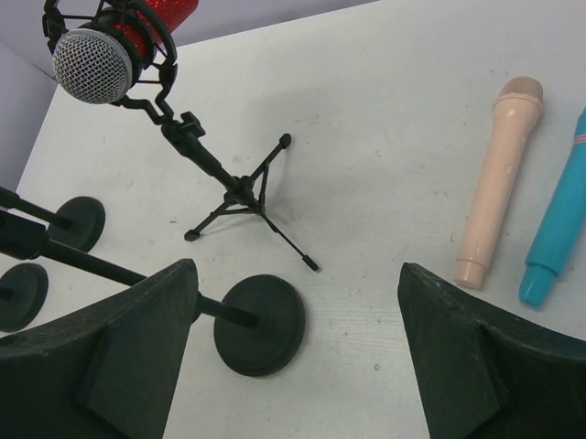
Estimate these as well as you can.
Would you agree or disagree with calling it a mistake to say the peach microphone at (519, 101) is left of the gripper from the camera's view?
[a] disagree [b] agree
[b] agree

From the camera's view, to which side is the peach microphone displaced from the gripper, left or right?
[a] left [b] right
[b] right

